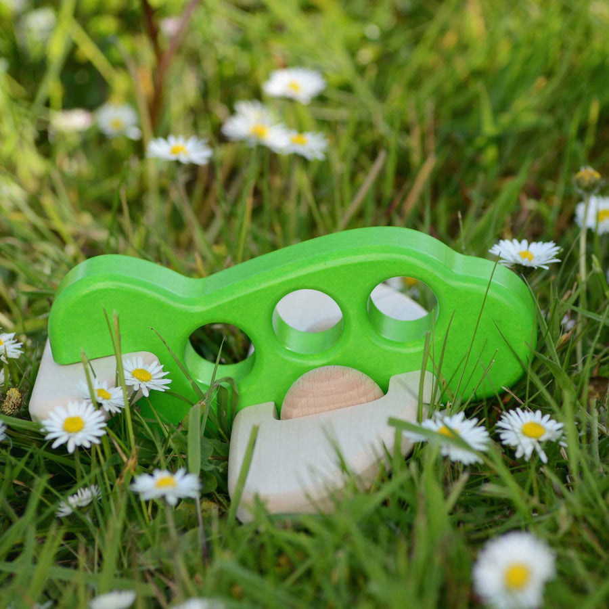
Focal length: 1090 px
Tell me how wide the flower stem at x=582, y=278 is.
Probably around 0.2 cm.
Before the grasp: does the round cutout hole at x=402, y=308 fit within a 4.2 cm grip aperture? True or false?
True.
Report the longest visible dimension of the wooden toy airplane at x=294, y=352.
That's around 13.9 cm.
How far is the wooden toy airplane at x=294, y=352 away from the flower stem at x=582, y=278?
Around 10.4 cm, point to point.
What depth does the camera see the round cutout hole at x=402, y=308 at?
The depth is 34.4 cm.
